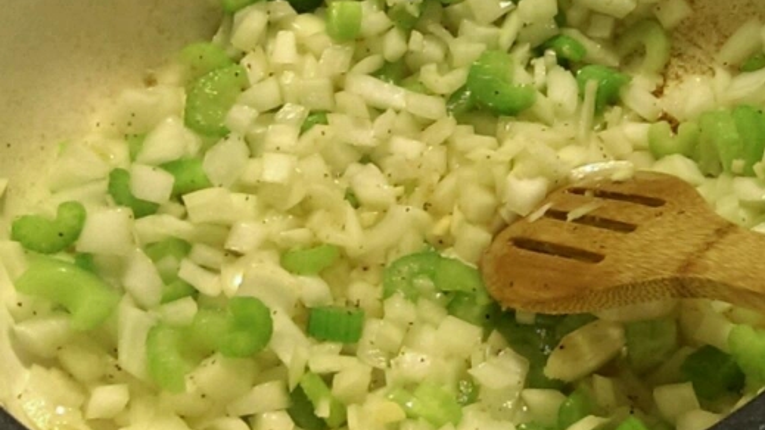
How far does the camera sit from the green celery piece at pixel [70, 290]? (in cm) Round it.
Close to 43 centimetres.
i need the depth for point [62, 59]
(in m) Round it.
Somewhere near 0.47 metres.
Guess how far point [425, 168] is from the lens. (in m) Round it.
It's 0.47 metres away.
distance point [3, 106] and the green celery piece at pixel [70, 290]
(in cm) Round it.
6 centimetres or so.
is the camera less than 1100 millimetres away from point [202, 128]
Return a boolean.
True
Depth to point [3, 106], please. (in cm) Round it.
Looks like 45 centimetres.
